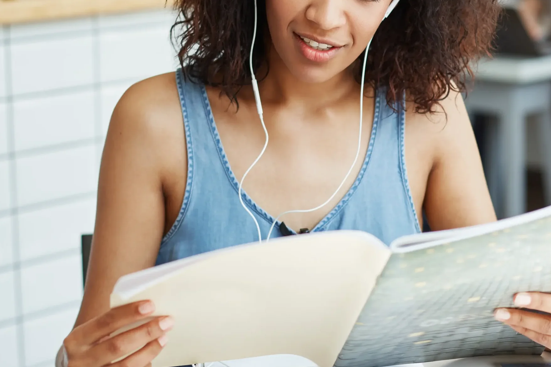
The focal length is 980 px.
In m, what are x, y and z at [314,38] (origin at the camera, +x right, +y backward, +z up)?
(0.05, -1.13, 0.17)

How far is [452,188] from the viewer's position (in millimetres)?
1322

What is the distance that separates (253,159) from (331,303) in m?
0.43

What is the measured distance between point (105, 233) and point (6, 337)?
99 cm

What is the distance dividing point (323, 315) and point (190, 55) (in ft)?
1.73

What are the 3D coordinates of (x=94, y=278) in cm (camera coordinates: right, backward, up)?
(-21, -116, -11)

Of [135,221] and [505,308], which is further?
[135,221]

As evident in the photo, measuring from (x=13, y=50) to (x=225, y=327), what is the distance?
4.12ft

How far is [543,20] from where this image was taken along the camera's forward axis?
12.1 ft

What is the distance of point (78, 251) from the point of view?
2.14 meters

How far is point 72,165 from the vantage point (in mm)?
2110

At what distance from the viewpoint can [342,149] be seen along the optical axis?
1.29 meters

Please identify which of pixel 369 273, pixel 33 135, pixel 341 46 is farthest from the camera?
pixel 33 135

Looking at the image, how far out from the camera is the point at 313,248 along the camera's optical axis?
2.55 feet

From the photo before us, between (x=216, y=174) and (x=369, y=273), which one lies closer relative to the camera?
(x=369, y=273)

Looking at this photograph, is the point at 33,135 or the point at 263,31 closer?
the point at 263,31

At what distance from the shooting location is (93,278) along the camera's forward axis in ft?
3.80

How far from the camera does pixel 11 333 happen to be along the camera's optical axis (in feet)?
6.78

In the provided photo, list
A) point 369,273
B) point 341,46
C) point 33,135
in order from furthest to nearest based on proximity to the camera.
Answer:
point 33,135
point 341,46
point 369,273

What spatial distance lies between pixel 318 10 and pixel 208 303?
16.3 inches

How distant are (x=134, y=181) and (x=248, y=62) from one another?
0.22m

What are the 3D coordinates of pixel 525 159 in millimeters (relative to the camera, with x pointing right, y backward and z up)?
(1101, -4247, 106)

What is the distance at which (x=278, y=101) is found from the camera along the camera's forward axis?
4.24 ft
